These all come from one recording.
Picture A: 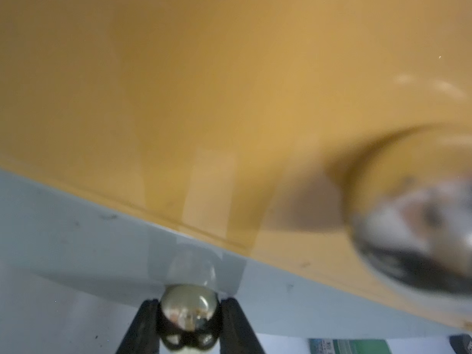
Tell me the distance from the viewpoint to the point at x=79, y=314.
Depth: 118 mm.
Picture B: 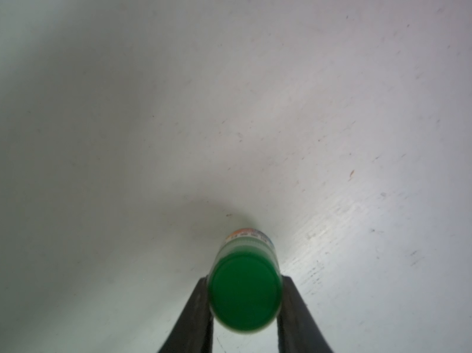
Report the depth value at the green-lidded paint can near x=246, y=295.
Its depth is about 83 mm.
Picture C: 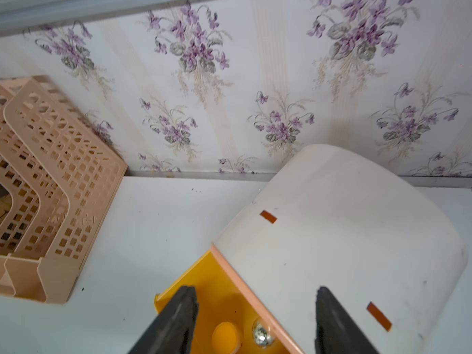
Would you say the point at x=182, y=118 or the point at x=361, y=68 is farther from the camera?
The farther one is the point at x=182, y=118.
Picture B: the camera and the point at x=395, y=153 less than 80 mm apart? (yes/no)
no
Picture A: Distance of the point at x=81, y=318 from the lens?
That's 117 mm.
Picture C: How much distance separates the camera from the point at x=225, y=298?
Its depth is about 335 mm.
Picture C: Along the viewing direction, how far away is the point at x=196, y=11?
The camera is 297 mm from the point at x=196, y=11.
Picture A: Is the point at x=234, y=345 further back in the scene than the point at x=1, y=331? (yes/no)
no
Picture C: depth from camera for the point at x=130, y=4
Looks like 254 mm.
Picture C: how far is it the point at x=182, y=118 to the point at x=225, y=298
The distance is about 317 mm.
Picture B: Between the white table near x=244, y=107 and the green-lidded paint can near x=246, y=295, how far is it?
That's roughly 95 mm.
